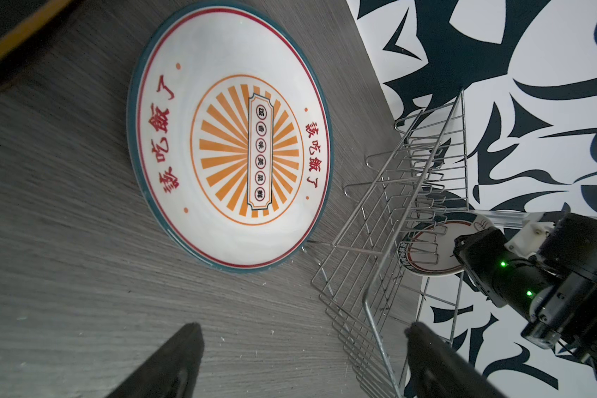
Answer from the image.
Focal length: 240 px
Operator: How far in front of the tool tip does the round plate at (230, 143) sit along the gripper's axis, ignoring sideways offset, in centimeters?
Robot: 14 centimetres
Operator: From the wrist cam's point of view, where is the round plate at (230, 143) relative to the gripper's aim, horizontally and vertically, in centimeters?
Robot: 6 centimetres left and 4 centimetres up
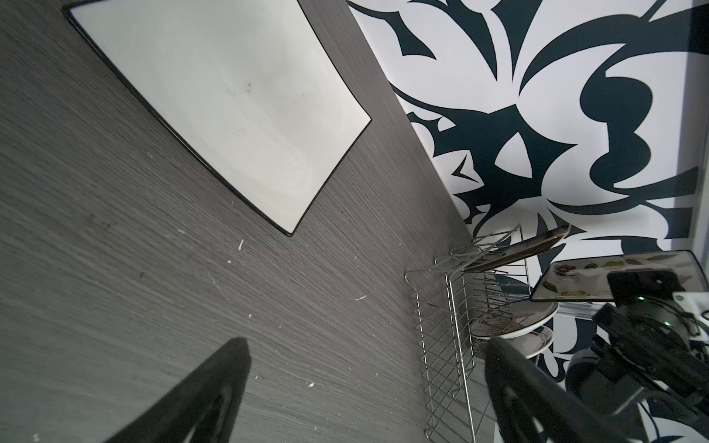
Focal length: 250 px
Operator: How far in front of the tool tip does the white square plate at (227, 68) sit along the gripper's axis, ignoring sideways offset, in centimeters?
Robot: 22 centimetres
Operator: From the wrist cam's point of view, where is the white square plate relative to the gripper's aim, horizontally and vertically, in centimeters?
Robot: 13 centimetres left and 10 centimetres up
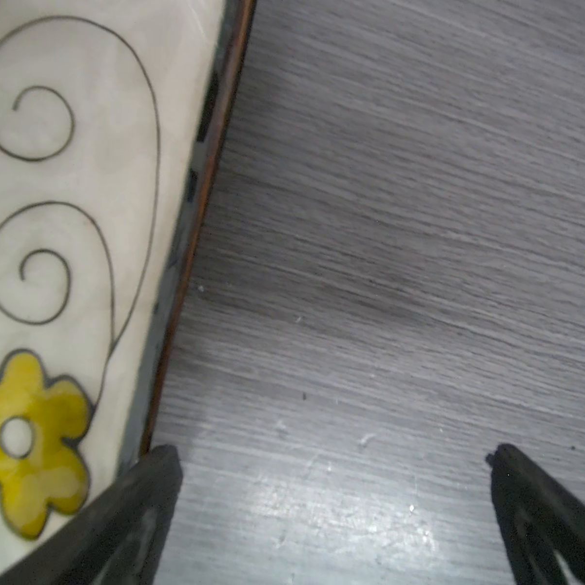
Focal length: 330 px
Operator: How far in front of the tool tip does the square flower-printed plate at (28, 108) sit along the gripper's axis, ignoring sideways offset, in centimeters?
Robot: 4 centimetres
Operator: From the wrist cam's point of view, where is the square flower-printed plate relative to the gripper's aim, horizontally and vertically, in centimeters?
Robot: 8 centimetres left and 9 centimetres up
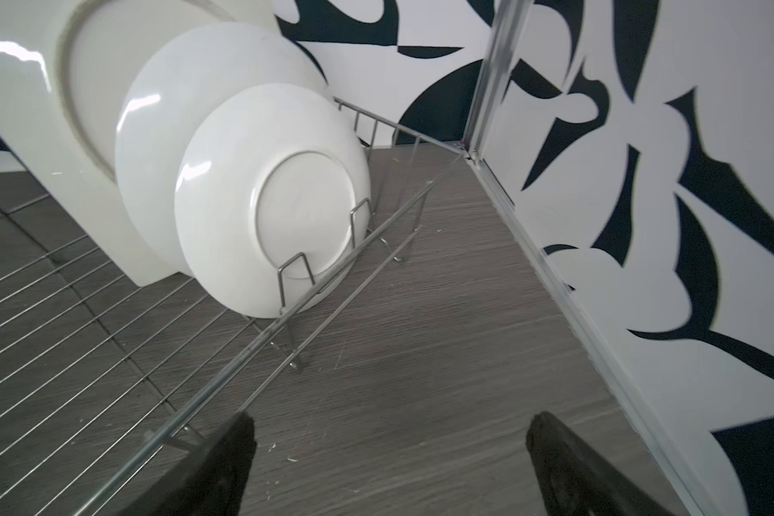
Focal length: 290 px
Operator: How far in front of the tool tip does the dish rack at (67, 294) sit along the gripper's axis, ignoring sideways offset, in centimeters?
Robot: 18 centimetres
